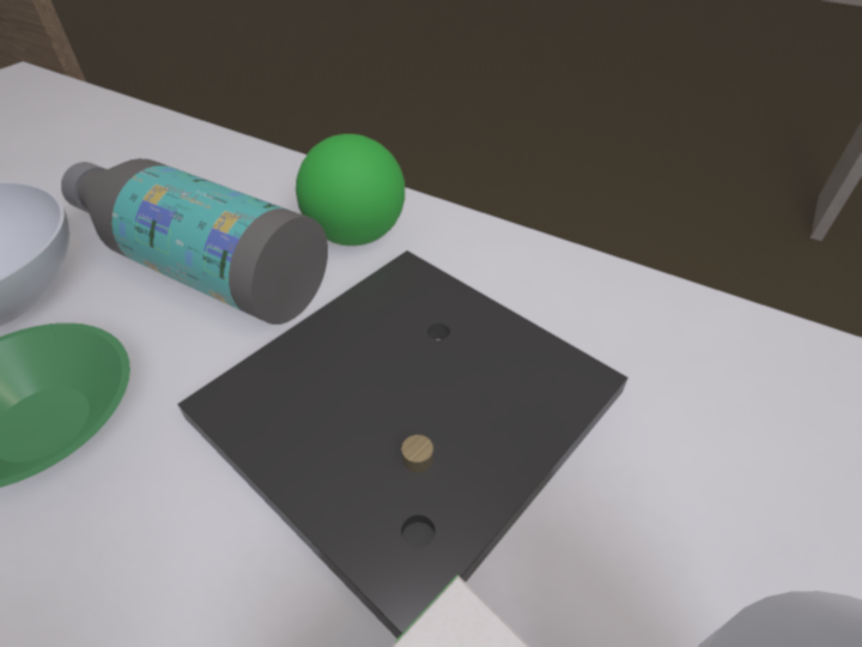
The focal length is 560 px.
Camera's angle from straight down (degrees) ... 44
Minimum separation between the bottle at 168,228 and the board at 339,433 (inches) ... 0.4
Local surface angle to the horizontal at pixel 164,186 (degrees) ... 7
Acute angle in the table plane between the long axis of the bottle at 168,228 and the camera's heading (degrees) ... 60
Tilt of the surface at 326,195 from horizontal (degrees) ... 64
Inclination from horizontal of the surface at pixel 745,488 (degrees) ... 0
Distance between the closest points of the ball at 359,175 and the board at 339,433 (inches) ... 0.7
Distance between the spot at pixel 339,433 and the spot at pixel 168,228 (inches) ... 5.6
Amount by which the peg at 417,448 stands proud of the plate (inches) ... 0.3
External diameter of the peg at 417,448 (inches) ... 0.5
